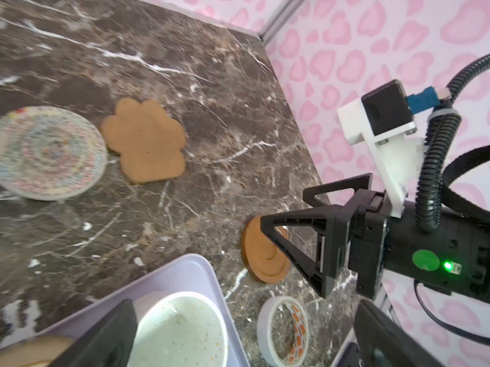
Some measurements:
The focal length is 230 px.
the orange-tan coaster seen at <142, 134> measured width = 0.102 meters
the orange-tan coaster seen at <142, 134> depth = 0.324 meters
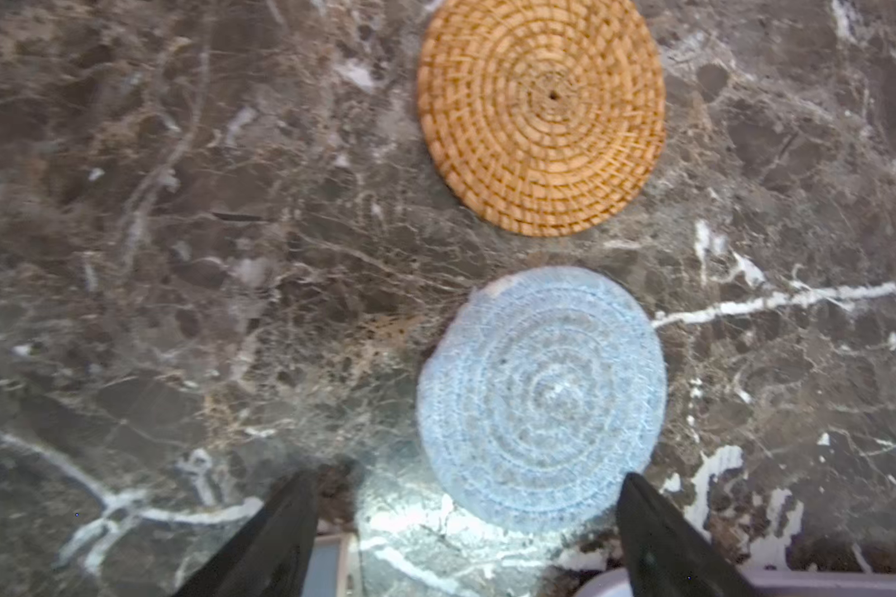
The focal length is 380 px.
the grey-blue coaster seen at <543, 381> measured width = 0.105 meters
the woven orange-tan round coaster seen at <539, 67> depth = 0.152 meters
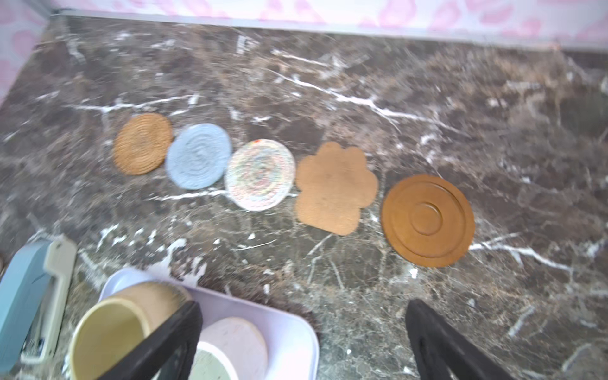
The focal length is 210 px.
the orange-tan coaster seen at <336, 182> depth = 0.301 meters
